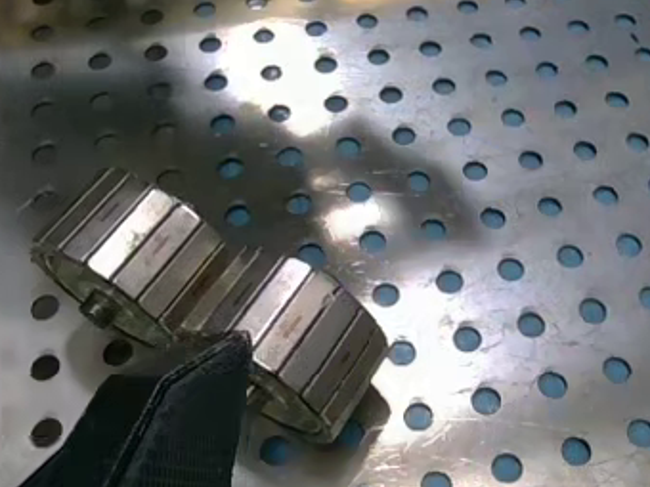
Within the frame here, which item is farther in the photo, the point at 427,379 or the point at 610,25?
the point at 610,25

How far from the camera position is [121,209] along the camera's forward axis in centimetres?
14.8

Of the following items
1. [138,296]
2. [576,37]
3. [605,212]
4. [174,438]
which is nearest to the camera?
[174,438]

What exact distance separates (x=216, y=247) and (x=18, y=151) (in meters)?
0.078

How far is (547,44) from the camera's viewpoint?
0.673ft

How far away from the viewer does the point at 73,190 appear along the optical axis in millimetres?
189

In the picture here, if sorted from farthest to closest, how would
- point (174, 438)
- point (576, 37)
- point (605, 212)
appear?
point (576, 37), point (605, 212), point (174, 438)

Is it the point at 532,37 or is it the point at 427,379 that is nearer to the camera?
the point at 427,379

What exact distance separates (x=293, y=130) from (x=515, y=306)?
0.239 feet

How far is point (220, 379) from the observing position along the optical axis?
9.2 centimetres

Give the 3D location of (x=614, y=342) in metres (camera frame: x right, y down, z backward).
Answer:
(0.063, 0.022, -0.155)

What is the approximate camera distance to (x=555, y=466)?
141 mm

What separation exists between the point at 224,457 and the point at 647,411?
0.311ft

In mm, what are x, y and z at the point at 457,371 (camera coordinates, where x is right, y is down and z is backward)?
(28, 27, -154)

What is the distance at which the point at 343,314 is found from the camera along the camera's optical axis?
0.133m

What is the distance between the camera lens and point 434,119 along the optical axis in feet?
0.632

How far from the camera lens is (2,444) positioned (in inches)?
6.10

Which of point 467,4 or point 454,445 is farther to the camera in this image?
point 467,4

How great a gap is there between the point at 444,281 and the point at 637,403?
0.049m

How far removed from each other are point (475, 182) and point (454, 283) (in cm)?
2.9

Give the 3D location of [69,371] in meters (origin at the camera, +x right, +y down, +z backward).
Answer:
(-0.053, 0.027, -0.162)

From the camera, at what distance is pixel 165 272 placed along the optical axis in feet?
0.470
